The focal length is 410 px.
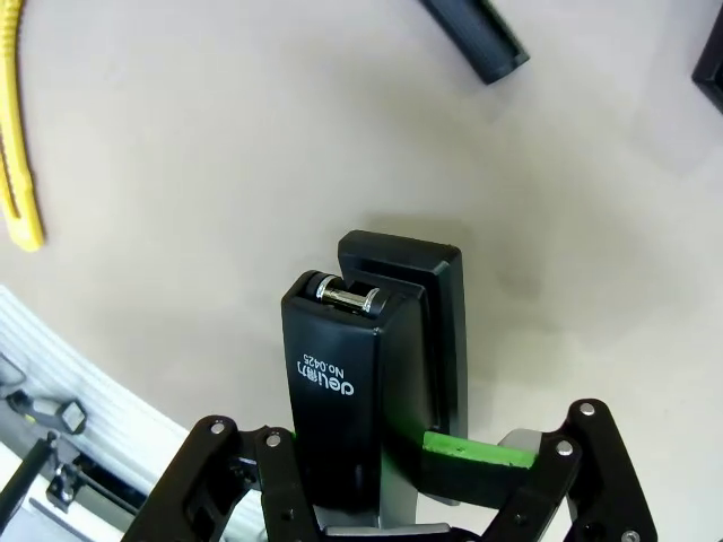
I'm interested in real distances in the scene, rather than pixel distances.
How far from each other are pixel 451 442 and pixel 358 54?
112mm

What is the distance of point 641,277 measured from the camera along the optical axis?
0.12 meters

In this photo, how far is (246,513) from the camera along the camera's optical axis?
0.53m

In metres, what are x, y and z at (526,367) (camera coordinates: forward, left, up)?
(0.148, -0.064, -0.034)

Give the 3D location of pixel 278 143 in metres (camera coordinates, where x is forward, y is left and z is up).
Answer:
(0.121, 0.026, 0.042)

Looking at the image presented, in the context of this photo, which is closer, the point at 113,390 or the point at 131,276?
the point at 131,276

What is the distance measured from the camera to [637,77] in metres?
0.09

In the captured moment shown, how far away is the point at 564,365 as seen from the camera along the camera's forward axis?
5.72 inches

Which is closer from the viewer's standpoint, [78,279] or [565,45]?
[565,45]

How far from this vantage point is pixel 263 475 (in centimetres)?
9.2

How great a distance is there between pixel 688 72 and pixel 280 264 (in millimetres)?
153

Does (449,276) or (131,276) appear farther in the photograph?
(131,276)

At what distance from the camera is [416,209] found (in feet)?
0.41

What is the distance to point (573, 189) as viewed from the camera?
113 mm

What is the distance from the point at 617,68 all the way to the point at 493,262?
0.244 feet

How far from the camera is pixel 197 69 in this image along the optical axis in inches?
4.39

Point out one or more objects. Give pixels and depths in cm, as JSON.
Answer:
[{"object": "black plastic stapler", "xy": [365, 372], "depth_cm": 8.4}]

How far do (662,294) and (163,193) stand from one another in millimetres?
186
